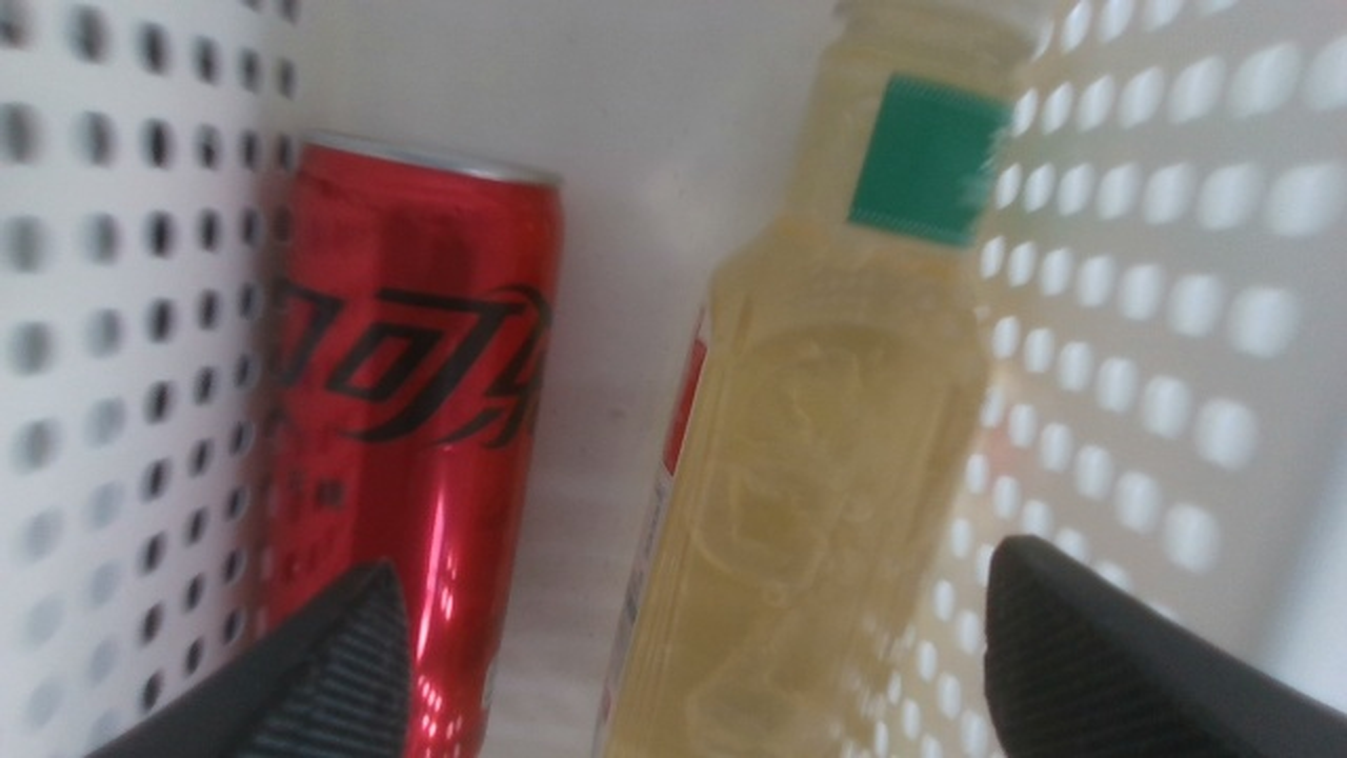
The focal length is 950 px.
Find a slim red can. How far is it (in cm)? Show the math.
Pixel: (411, 401)
Edges: (274, 439), (527, 464)
Size in pixels = √((527 − 274)² + (464 − 439)²) = 254 px
Actual size ≈ 5.6 cm
Depth = focal length × actual size ÷ size in pixels = 950 × 5.6 ÷ 254 = 20.9 cm
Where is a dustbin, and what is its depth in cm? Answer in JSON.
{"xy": [127, 316], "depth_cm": 17.5}
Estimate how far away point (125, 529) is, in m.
0.19
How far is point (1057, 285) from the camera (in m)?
0.19
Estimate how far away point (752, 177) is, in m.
0.24
